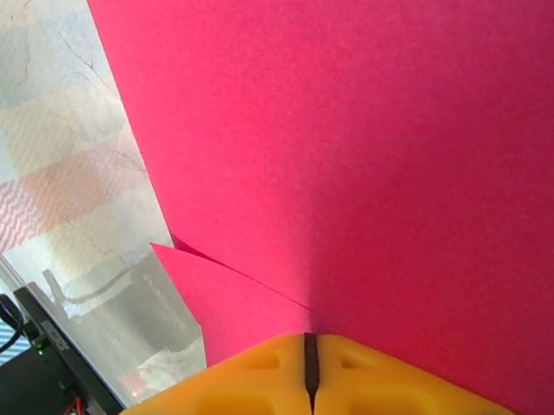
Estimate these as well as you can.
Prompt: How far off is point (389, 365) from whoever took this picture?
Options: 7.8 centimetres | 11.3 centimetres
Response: 7.8 centimetres

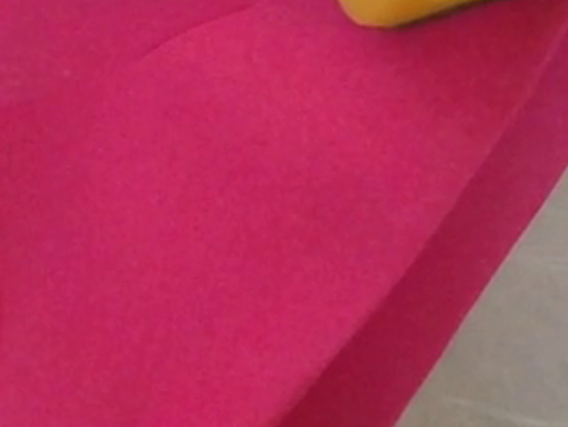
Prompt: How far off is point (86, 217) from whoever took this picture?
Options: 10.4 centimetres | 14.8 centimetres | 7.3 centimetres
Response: 10.4 centimetres

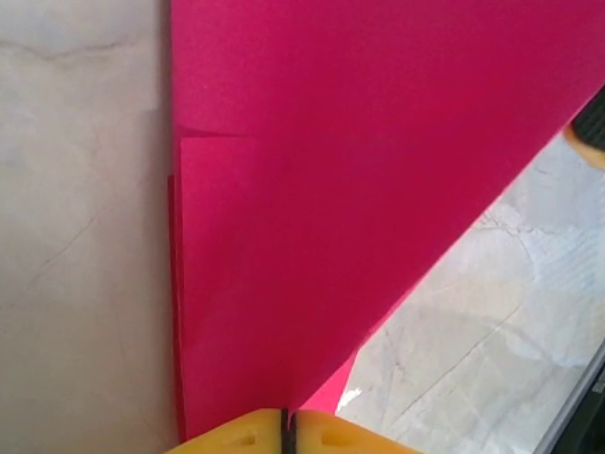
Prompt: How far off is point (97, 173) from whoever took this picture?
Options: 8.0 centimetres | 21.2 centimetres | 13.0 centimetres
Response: 8.0 centimetres

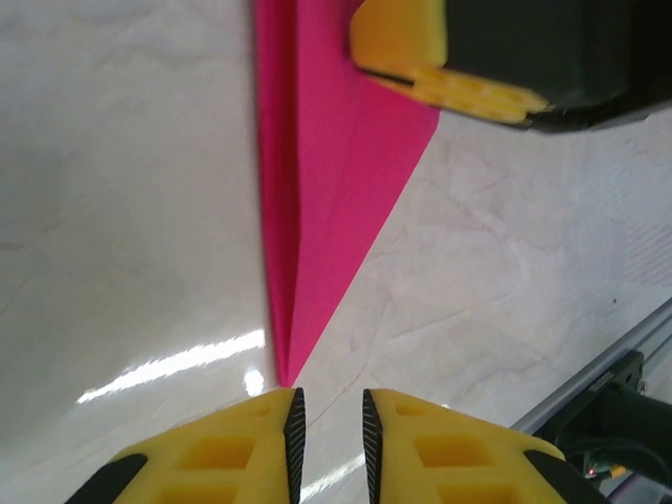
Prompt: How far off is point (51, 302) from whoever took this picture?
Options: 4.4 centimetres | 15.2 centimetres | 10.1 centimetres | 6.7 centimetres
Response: 10.1 centimetres

